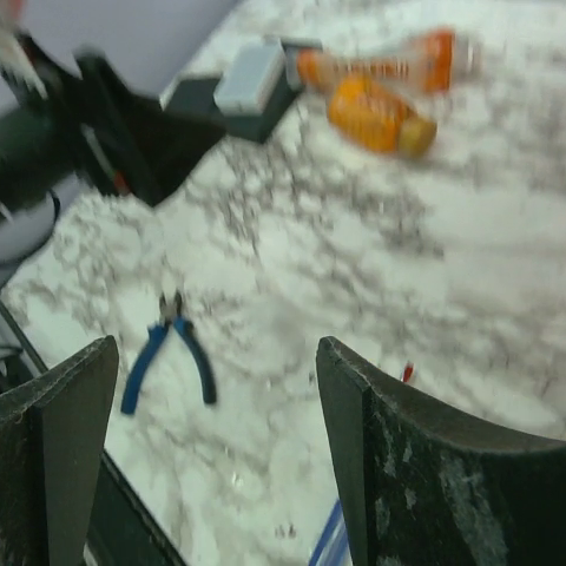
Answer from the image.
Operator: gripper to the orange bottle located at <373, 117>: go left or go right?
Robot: Hmm, right.
